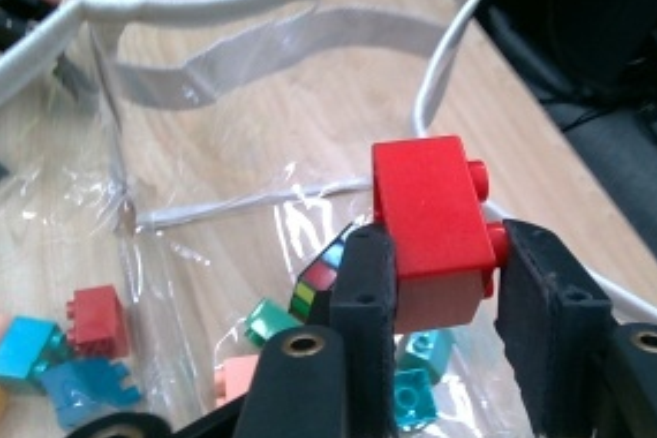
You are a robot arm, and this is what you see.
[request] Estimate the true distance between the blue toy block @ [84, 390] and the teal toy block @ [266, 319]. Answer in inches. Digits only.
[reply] 3.7
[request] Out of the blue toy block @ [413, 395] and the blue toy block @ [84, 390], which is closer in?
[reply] blue toy block @ [84, 390]
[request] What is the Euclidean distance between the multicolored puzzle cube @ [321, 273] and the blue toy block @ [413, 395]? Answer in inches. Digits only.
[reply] 3.7
